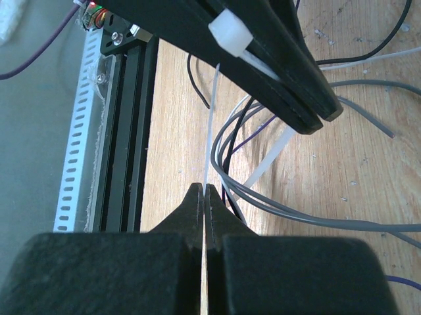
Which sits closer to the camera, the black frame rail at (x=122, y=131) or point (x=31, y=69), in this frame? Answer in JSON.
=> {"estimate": "black frame rail at (x=122, y=131)"}
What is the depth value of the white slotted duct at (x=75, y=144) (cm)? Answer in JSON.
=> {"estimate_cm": 31.1}
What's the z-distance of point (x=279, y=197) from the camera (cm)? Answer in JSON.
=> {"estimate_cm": 17.7}
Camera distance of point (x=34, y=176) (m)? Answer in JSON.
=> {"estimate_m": 0.348}
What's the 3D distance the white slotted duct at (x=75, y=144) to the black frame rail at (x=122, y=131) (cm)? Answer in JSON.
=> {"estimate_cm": 8.0}
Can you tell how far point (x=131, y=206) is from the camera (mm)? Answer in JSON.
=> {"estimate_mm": 243}
